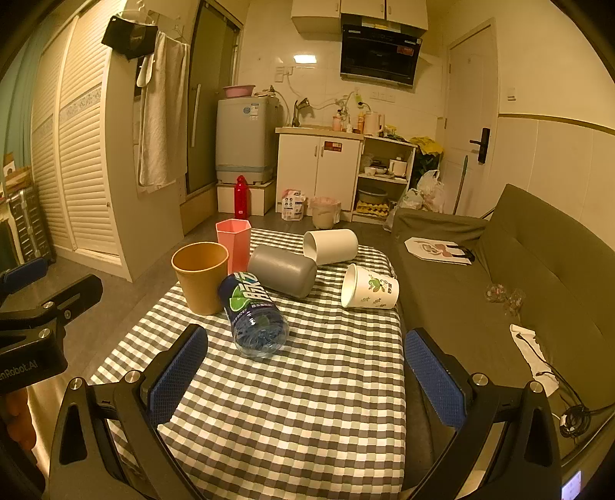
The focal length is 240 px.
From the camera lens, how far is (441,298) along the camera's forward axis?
0.736 metres

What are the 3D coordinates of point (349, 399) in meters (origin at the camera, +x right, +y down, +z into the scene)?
(0.049, 0.163, 0.235)

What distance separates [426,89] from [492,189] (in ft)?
4.639

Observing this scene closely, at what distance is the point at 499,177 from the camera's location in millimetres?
1015

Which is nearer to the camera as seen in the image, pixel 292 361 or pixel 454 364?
pixel 454 364

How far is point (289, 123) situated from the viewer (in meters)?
2.109

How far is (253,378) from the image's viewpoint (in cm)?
25.5

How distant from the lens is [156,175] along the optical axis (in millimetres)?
1131

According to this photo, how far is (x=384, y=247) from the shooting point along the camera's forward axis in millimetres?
1720

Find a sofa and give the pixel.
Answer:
(538, 269)

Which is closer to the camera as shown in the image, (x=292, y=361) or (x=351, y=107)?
(x=292, y=361)

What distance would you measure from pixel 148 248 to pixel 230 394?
137.0cm

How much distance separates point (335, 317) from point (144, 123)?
4.550 feet

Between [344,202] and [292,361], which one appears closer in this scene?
[292,361]

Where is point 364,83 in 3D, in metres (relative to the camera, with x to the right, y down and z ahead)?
(0.558, -1.719, 1.818)

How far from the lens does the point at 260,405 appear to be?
223mm

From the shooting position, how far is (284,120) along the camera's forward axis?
210.6cm

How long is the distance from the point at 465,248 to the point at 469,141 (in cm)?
84.7
